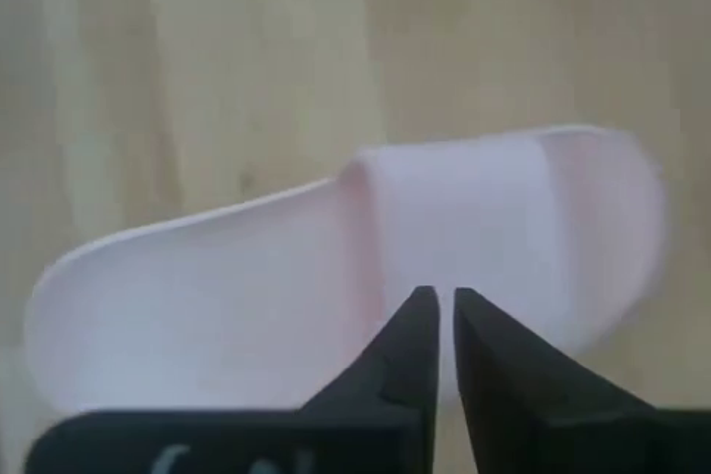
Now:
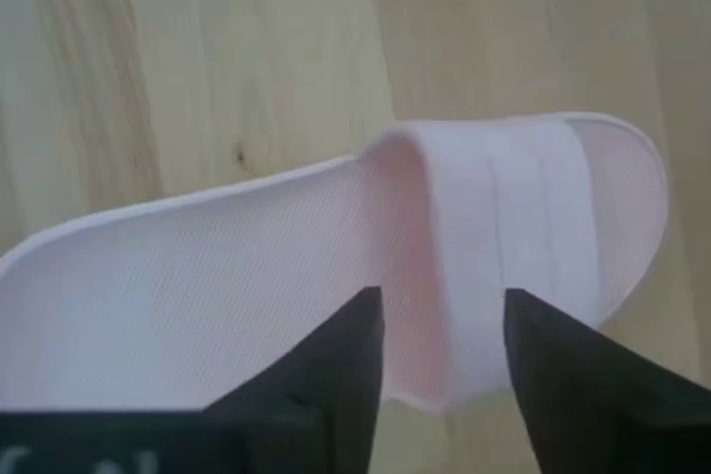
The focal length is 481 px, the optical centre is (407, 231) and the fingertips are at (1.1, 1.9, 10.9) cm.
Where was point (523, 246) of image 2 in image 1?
[479, 257]
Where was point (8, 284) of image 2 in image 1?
[49, 294]
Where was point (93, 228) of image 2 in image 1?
[116, 244]
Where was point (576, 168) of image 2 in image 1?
[542, 182]
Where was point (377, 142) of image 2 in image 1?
[348, 167]
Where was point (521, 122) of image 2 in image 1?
[487, 142]
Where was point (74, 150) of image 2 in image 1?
[116, 172]
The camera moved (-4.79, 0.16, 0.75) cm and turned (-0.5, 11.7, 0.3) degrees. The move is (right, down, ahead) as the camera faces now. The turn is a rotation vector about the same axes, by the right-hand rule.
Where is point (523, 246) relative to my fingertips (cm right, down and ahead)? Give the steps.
Same point in image 1: (479, 257)
Lens distortion: small
With the camera's turn undone = (479, 257) rotated by (0.5, -11.7, -0.3) degrees = (380, 252)
Shift in x = 380 - 523 = -143 px
Pixels from centre = 380 - 407 = -27 px
Depth = (focal length * move right - pixels from centre * move ahead) / shift = (481 * (-4.79) - (-27) * 0.75) / (-143) = (-2303.99 - (-20.25)) / (-143) = -2283.74 / (-143) = 16.0 cm
Right of the camera = (x - centre x) * depth / focal length = (523 - 407) * 16.0 / 481 = 3.9 cm
Down from the camera = (y - centre y) * depth / focal length = (246 - 231) * 16.0 / 481 = 0.5 cm
From the fingertips = (right, down, depth) - fingertips = (3.9, 0.5, 16.0) - (1.1, 1.9, 10.9) = (2.8, -1.4, 5.1) cm
If I closed now, would that point be between the fingertips? no
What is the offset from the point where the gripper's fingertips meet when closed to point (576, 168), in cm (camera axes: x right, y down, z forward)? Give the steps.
Same point in image 1: (542, 182)
Lens distortion: small
With the camera's turn undone = (542, 182) rotated by (0.5, -11.7, -0.3) degrees = (440, 179)
Shift in x = 440 - 576 = -136 px
Pixels from centre = 440 - 407 = 33 px
Depth = (focal length * move right - pixels from centre * move ahead) / shift = (481 * (-4.79) - 33 * 0.75) / (-136) = (-2303.99 - 24.75) / (-136) = -2328.74 / (-136) = 17.1 cm
Right of the camera = (x - centre x) * depth / focal length = (576 - 407) * 17.1 / 481 = 6.0 cm
Down from the camera = (y - centre y) * depth / focal length = (168 - 231) * 17.1 / 481 = -2.2 cm
From the fingertips = (right, down, depth) - fingertips = (6.0, -2.2, 17.1) - (1.1, 1.9, 10.9) = (4.9, -4.1, 6.2) cm
If I closed now, would that point be between the fingertips? no
